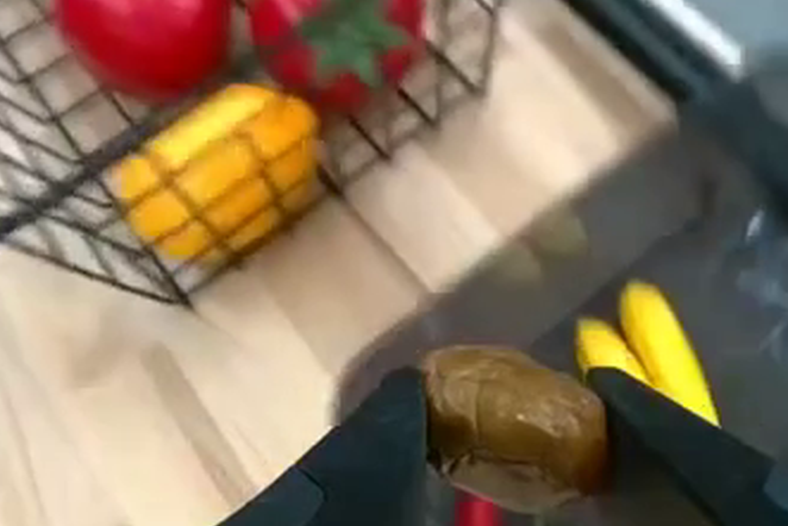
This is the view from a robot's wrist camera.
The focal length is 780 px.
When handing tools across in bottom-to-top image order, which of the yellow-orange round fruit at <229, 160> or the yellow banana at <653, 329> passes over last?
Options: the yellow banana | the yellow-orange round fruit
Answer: the yellow-orange round fruit
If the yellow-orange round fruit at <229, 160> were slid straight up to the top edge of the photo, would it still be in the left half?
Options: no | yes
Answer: yes
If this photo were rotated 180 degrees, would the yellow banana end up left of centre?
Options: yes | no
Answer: yes
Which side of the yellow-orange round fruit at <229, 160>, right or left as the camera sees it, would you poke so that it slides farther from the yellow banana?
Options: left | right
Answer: right
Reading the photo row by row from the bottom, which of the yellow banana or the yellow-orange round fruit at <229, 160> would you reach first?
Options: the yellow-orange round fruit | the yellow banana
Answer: the yellow banana
